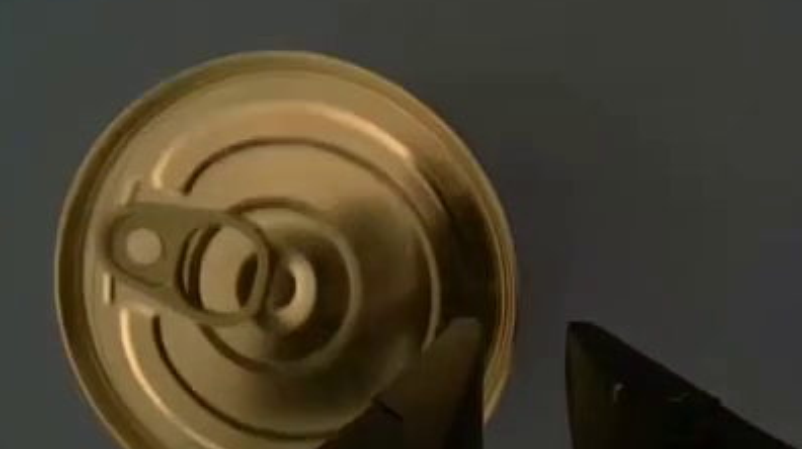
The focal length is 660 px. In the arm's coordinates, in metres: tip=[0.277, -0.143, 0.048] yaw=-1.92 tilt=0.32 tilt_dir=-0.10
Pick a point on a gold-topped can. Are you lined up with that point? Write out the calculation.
Gold-topped can: at (286, 261)
Spot straight below the gripper: (531, 312)
Error right in the image ≈ -0.046 m
Error up in the image ≈ 0.015 m
Image right, in the arm's axes = (cos(yaw), sin(yaw)) = (cos(-1.92), sin(-1.92)) = (-0.342, -0.940)
Image up, in the arm's axes = (-sin(yaw), cos(yaw)) = (0.940, -0.342)
Move = error right * image right + error up * image up = -0.046 * (-0.342, -0.940) + 0.015 * (0.940, -0.342) = (0.030, 0.038) m
New position = tip + move = (0.277, -0.143) + (0.030, 0.038) = (0.307, -0.105) m
Length of the move = sqrt(0.030^2 + 0.038^2) = 0.048 m
Lined up (within 0.02 m)? 0.048 >= 0.02, so no
